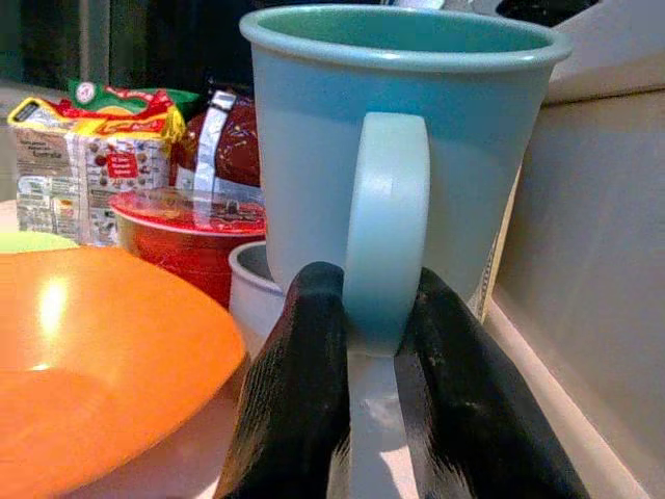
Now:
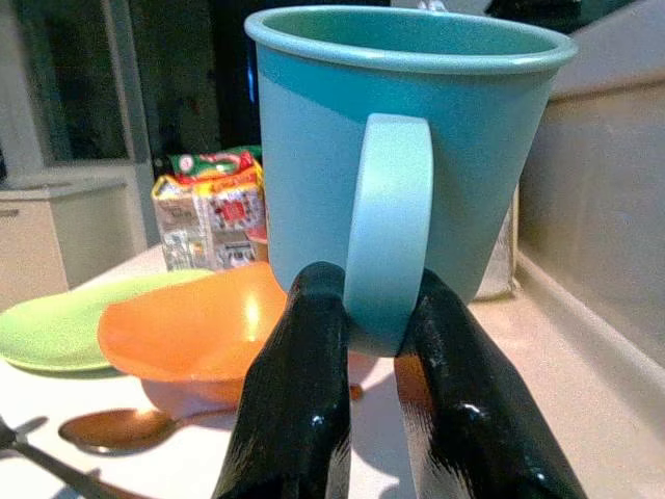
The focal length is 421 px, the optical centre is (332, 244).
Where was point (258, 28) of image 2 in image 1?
on the gripper
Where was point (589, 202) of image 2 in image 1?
[625, 254]
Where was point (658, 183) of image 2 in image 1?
out of view
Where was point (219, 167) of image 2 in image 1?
[127, 106]
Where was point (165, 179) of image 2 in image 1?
[35, 103]
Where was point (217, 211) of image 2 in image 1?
[99, 161]
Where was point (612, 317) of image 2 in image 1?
[634, 455]
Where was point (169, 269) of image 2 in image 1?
[22, 230]
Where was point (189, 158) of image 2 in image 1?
[91, 87]
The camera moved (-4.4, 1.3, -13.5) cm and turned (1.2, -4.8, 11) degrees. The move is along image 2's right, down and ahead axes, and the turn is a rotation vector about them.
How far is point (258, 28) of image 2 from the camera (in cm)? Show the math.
Match in image 1: it moves with the camera, so can't triangulate
Depth by eye ≈ 10.6 cm
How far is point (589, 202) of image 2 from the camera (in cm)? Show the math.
Match in image 1: (625, 254)
Lens distortion: small
Without the rotation = (625, 254) rotated by (-1.2, 4.8, -11) degrees = (677, 200)
Disparity in x = 677 − 589 = 88 px
Pixels from centre = 677 − 332 = 345 px
Depth = (focal length × move right − pixels from centre × move ahead) ÷ disparity = (421 × (-4.4) − 345 × (-13.5)) ÷ 88 = (-1852.4 − (-4657.5)) ÷ 88 = 2805.1 ÷ 88 = 31.9 cm
